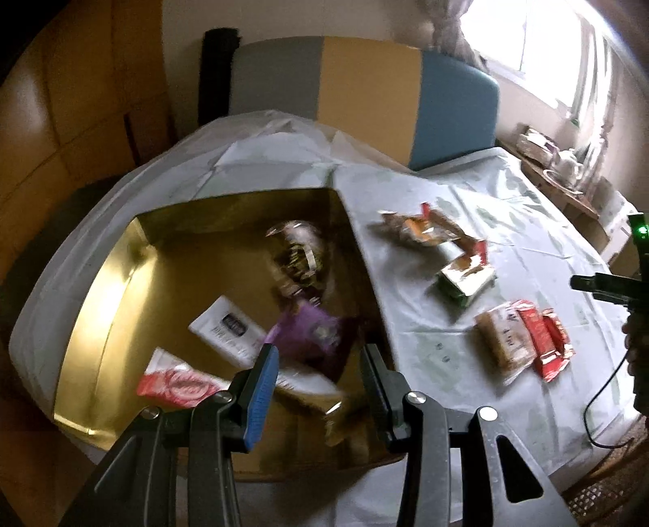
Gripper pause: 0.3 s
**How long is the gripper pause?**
0.3 s

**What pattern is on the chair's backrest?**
Stripes

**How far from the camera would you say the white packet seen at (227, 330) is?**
8.2 inches.

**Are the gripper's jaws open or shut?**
Open

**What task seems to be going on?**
Moving snack packets to or from a tray

